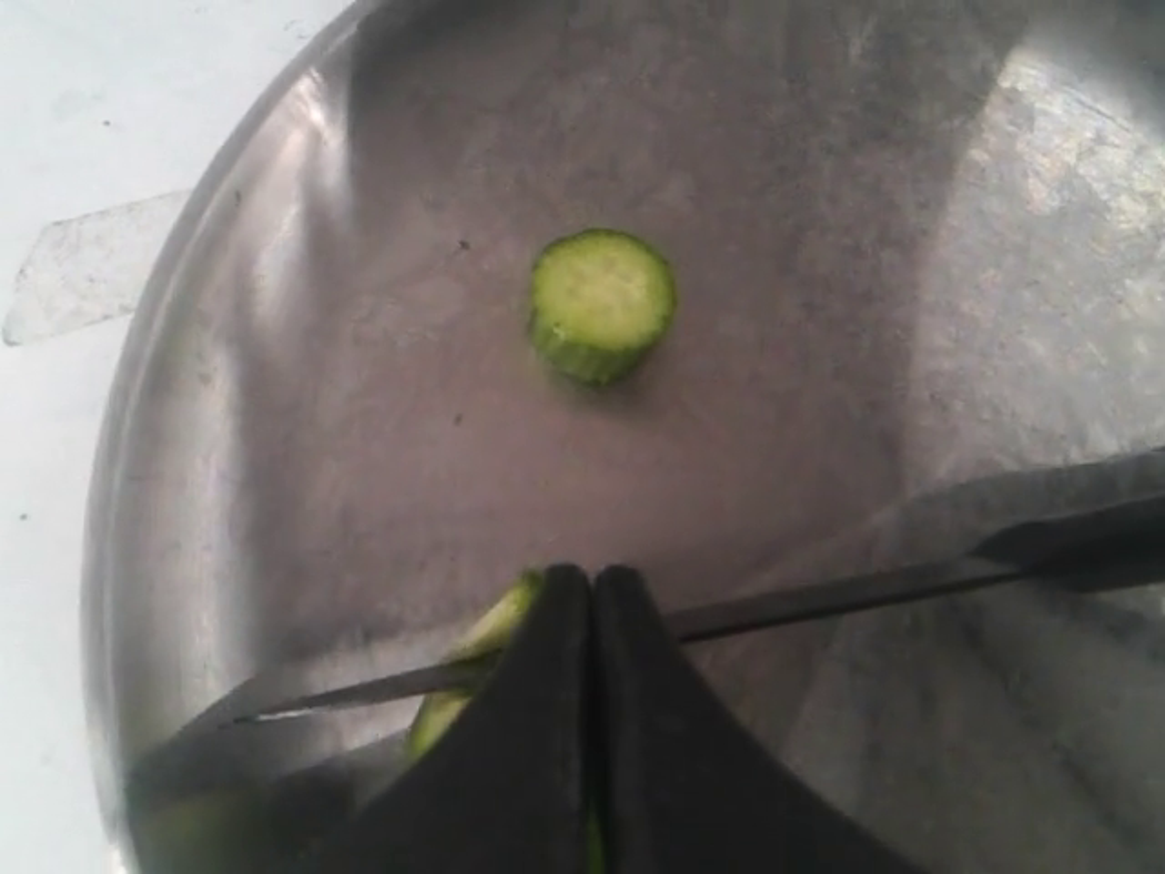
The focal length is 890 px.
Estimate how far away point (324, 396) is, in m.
0.15
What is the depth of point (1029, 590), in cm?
15.5
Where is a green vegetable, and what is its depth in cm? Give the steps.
Location: (605, 286)
Edge pixels: (604, 230), (604, 383)
Size in pixels = 383 - 230 = 153 px
Physical size ~ 2.6 cm
Depth = focal length * physical size / size in pixels = 890 * 2.6 / 153 = 15.1 cm
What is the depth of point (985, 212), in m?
0.18
